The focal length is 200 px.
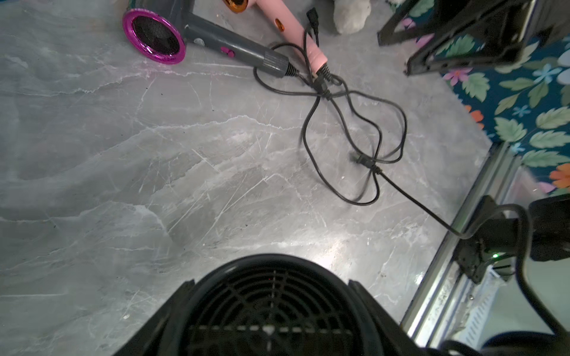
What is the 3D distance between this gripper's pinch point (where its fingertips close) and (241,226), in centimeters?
20.0

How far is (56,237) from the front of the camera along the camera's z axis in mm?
224

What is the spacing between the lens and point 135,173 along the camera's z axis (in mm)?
262

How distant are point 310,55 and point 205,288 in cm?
38.8

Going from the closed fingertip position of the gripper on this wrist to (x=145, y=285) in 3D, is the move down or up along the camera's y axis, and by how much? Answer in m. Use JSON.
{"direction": "down", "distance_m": 0.069}

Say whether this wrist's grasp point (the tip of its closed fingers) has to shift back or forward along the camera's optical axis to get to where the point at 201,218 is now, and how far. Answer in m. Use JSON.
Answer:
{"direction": "forward", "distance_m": 0.179}

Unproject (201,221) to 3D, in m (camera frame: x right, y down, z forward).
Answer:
(-0.102, 0.054, 0.273)

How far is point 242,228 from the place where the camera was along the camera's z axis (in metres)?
0.288

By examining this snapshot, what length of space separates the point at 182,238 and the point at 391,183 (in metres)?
0.375

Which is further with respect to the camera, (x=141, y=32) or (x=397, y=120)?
(x=397, y=120)

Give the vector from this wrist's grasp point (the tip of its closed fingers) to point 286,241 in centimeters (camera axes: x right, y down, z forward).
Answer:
(1.6, 3.8, 20.8)

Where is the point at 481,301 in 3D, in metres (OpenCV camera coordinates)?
(0.401, 0.223, 0.388)

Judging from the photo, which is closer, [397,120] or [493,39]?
[493,39]

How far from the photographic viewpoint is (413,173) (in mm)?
417

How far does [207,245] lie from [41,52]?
0.324 m

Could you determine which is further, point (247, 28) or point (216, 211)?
point (247, 28)

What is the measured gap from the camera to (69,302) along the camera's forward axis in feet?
0.706

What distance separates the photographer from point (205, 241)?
0.883 feet

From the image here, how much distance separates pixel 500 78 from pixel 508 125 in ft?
0.389

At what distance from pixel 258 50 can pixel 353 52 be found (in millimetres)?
245

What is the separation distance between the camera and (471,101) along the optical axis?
0.545m

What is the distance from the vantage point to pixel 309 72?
1.206 feet

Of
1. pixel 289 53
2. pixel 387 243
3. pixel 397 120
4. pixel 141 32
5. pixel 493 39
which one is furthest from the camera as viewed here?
pixel 397 120

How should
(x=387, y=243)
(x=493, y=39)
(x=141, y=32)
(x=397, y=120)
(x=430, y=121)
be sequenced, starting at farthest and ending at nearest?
1. (x=430, y=121)
2. (x=397, y=120)
3. (x=387, y=243)
4. (x=141, y=32)
5. (x=493, y=39)

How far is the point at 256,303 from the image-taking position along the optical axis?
0.254ft

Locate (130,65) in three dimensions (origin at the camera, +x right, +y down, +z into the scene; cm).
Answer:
(-21.3, -15.7, 29.3)

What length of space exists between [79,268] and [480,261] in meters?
0.652
